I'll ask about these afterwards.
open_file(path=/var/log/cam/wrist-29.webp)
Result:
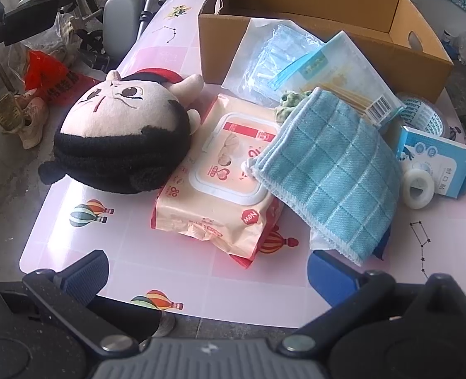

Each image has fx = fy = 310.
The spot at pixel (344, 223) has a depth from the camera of 0.283 m.
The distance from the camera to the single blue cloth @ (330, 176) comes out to 0.292 m.
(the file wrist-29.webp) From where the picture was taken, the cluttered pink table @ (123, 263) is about 0.310 m away.
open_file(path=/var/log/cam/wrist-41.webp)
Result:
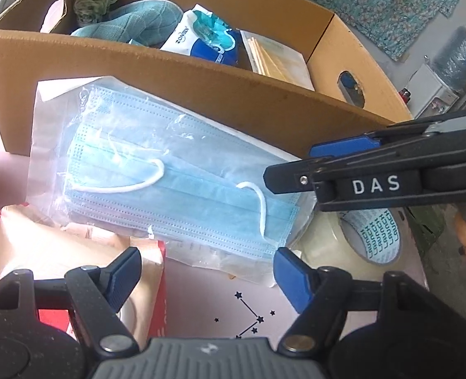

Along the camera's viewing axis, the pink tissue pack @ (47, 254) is 0.146 m out.
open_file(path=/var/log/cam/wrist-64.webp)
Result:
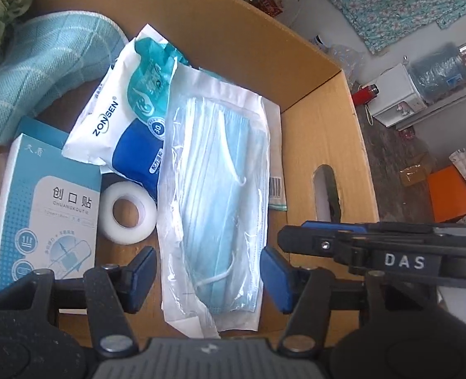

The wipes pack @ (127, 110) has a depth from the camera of 0.208 m.
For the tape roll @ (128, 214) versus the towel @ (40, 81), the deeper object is the tape roll.
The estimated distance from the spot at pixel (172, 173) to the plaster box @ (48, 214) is 0.095 m.
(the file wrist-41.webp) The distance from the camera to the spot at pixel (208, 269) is 0.232 m.
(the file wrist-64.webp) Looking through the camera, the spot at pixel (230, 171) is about 0.263 m away.
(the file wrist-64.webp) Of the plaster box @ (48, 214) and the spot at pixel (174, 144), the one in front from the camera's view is the plaster box @ (48, 214).
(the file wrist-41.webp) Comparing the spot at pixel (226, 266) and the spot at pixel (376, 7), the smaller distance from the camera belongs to the spot at pixel (226, 266).
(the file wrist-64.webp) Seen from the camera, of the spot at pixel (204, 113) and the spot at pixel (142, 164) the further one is the spot at pixel (204, 113).
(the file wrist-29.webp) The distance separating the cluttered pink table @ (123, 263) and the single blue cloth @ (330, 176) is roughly 0.229 m.
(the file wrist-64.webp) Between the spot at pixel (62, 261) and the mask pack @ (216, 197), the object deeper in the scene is the mask pack @ (216, 197).
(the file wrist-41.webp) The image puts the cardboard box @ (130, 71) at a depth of 0.173 m.
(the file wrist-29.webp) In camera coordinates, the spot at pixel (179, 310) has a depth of 0.287 m.
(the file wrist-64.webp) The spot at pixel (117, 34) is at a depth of 0.230 m.
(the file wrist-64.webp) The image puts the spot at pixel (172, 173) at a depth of 0.227 m.
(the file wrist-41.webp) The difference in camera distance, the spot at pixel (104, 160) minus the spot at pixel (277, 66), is -0.223 m.
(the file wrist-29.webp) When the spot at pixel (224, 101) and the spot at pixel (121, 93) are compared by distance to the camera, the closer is the spot at pixel (121, 93).
